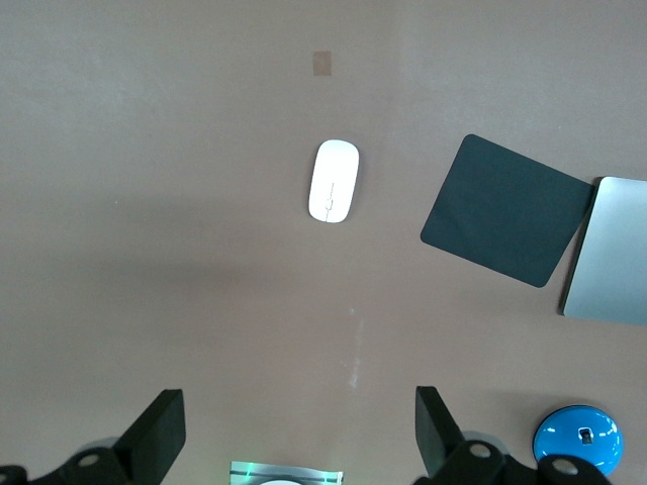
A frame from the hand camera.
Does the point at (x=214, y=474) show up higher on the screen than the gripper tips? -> No.
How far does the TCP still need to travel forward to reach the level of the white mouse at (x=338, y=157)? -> About 0.37 metres.
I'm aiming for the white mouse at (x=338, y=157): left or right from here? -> Right, I think.
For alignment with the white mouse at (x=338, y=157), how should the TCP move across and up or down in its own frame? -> Move 0.03 metres to the right and 0.15 metres up.
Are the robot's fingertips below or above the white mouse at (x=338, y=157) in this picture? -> The robot's fingertips appear below the white mouse at (x=338, y=157) in the picture.
